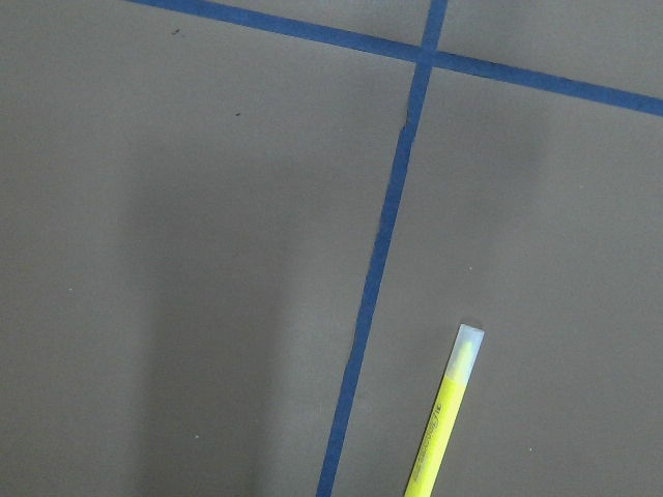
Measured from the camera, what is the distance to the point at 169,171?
0.312 meters

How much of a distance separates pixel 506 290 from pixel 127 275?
0.249 meters

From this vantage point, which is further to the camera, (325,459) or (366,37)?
(325,459)

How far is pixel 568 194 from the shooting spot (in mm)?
305

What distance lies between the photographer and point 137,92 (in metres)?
0.309

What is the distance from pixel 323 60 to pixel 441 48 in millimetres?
74

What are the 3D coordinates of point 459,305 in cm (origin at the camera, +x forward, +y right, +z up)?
(31.3, 8.3, -3.9)

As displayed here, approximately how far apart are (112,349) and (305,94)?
0.213 m

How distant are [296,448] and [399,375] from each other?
8.6 centimetres

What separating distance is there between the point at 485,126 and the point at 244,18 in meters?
0.167

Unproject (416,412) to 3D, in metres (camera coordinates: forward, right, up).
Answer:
(0.320, 0.056, -0.111)

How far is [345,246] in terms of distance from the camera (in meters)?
0.313

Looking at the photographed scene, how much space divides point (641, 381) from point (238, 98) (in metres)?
0.321

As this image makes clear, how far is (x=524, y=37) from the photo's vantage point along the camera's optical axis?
0.976 ft

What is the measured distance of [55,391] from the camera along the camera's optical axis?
32.7 centimetres

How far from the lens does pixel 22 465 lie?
1.091 feet

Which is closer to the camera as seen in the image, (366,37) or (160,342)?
(366,37)

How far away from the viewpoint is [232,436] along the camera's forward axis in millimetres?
326

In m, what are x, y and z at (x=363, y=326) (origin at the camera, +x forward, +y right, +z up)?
(0.317, 0.020, -0.053)

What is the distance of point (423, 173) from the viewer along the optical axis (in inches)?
12.08
